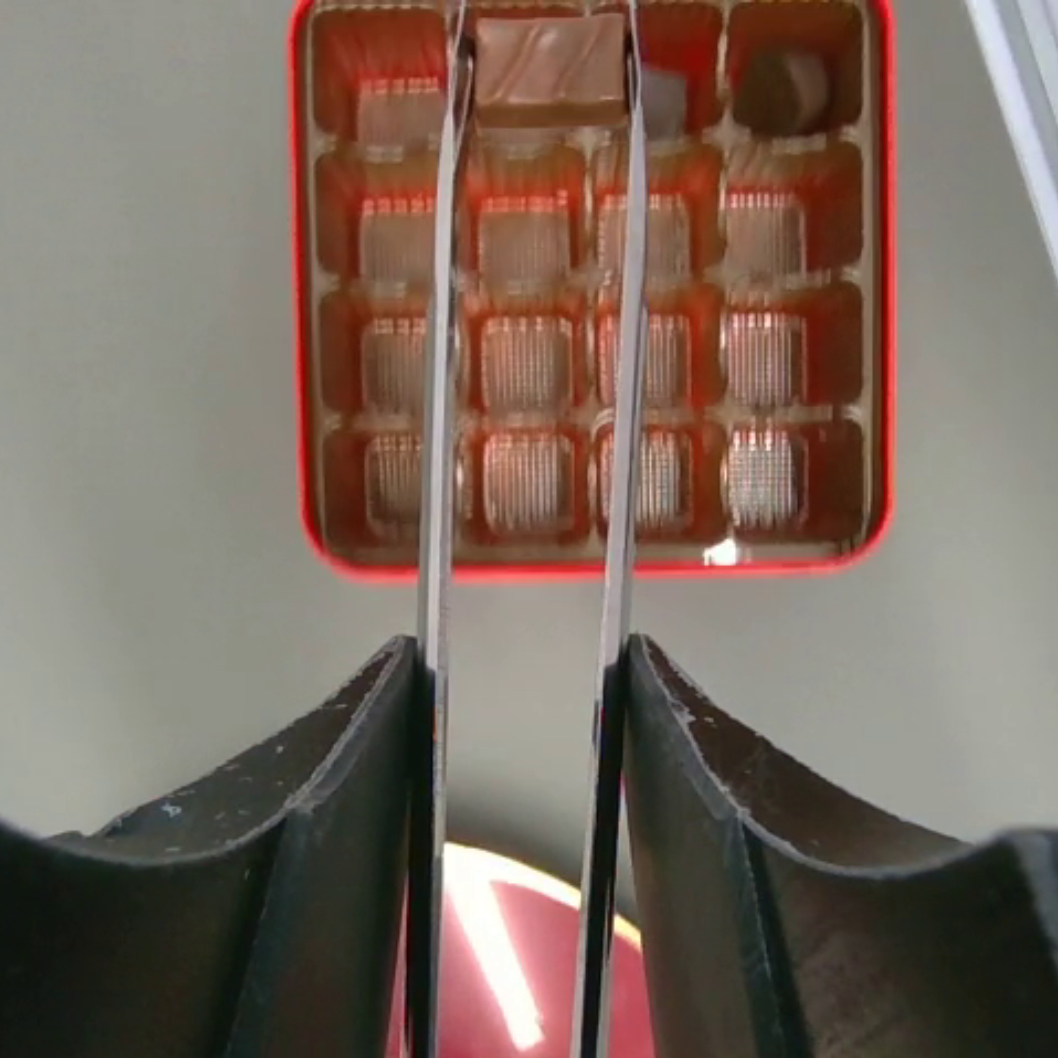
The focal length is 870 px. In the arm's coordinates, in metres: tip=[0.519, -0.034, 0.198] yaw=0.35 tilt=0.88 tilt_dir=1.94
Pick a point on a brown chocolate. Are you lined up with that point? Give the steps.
Brown chocolate: at (780, 93)
Where the gripper would land if lowered vertically: (537, 595)
Offset right in the image ≈ 0.078 m
Offset up in the image ≈ 0.166 m
Image right, in the arm's axes = (cos(yaw), sin(yaw)) = (cos(0.35), sin(0.35)) = (0.939, 0.343)
Image up, in the arm's axes = (-sin(yaw), cos(yaw)) = (-0.343, 0.939)
Move = offset right × image right + offset up × image up = 0.078 × (0.939, 0.343) + 0.166 × (-0.343, 0.939) = (0.016, 0.183) m
New position = tip + move = (0.519, -0.034) + (0.016, 0.183) = (0.535, 0.149) m
Length of the move = √(0.016² + 0.183²) = 0.184 m
Lined up (within 0.02 m)? 0.184 ≥ 0.02, so no
